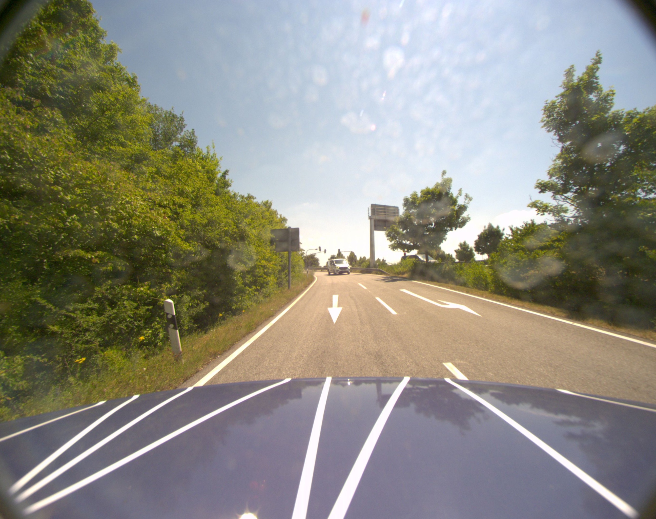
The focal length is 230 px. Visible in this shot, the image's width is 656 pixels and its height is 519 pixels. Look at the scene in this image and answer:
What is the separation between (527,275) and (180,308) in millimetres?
11412

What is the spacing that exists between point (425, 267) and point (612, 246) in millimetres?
11995

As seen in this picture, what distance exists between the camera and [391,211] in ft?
102

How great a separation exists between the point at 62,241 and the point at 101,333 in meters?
1.75

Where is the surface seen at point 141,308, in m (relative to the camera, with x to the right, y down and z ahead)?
(-4.16, 1.03, 5.12)

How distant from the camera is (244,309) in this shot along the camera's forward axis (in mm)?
8085

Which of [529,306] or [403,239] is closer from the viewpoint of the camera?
[529,306]

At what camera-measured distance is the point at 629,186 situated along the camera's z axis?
749 centimetres

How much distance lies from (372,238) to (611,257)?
77.3 feet

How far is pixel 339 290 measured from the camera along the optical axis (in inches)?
519

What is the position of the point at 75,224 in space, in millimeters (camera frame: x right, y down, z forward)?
(-4533, -667, 4107)

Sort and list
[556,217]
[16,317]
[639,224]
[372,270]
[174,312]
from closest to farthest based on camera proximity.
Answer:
[16,317], [174,312], [639,224], [556,217], [372,270]

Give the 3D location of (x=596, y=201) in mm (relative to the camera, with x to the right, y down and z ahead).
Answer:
(9477, -2133, 8164)

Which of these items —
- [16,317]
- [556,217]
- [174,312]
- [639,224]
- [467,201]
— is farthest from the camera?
[467,201]

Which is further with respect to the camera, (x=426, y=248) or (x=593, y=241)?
(x=426, y=248)

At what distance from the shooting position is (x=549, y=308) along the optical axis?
299 inches

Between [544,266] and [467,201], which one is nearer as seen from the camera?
[544,266]

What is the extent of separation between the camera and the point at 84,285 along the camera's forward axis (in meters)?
4.61

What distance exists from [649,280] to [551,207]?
5.45 meters

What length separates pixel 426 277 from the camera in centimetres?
1722

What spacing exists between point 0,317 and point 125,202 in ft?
8.61

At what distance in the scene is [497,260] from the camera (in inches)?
381

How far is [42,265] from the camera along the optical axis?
398 cm
